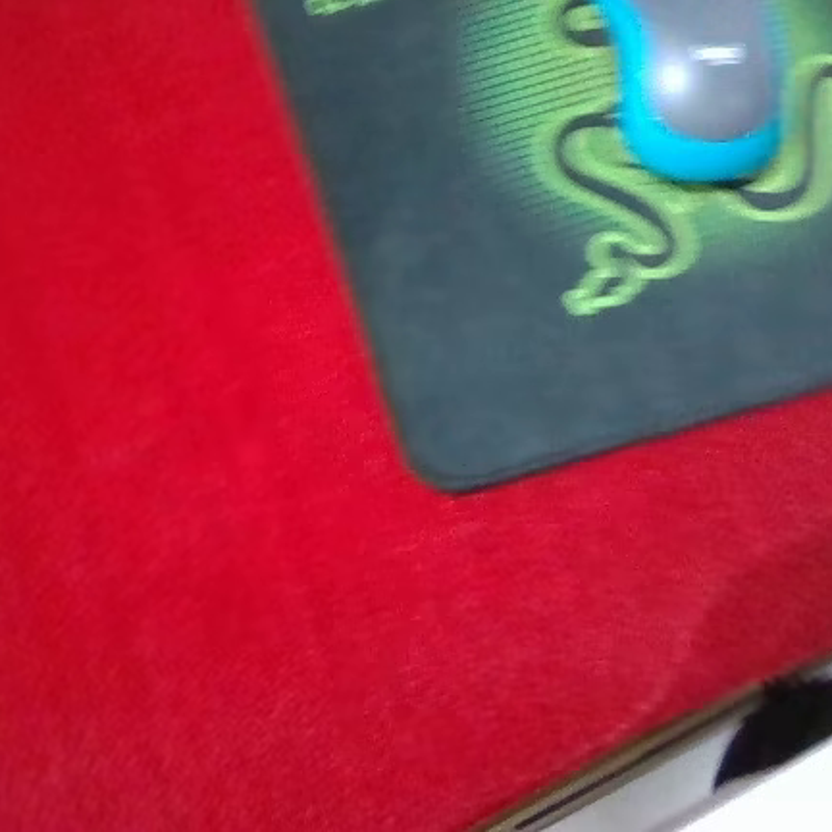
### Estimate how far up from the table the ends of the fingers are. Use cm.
The tips are 24 centimetres up.

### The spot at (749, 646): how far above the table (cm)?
It's 0 centimetres up.

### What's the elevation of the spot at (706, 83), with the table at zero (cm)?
It's 4 centimetres up.

